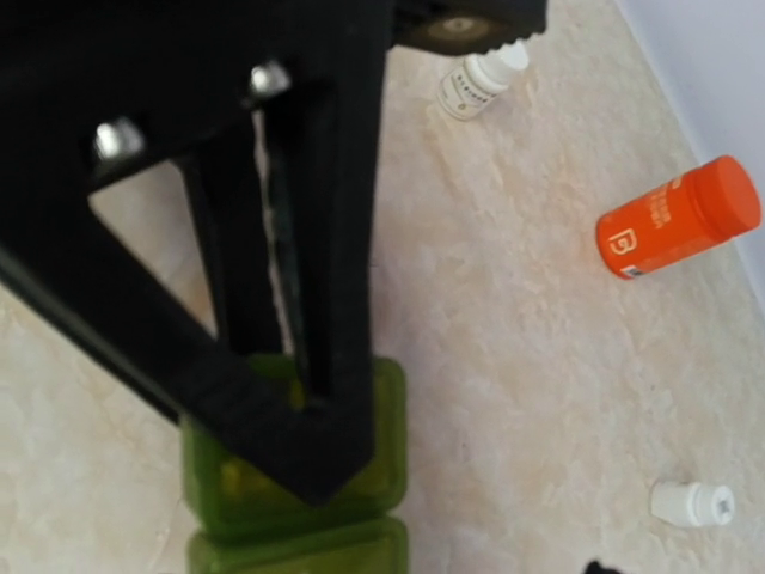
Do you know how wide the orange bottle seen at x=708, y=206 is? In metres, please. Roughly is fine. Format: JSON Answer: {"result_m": 0.05}
